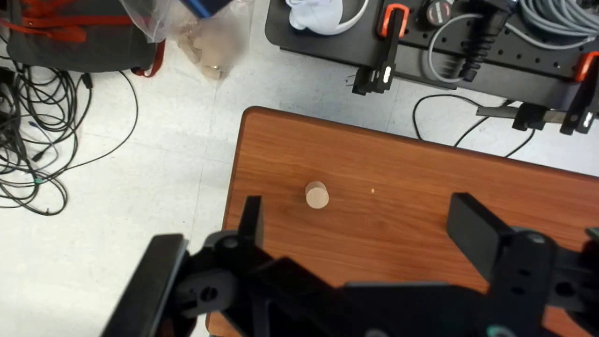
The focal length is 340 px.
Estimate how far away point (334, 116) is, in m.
1.243
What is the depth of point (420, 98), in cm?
123.0
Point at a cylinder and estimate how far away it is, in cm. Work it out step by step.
Pixel: (317, 197)
Opposite edges: (305, 196), (328, 193)
Apparent span = √((328 - 305)² + (196 - 193)²) = 23 px
Real span ≈ 2.9 cm
Depth = focal length · real span / apparent span = 340 · 2.9 / 23 = 42.9 cm
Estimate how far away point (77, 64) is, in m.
0.994
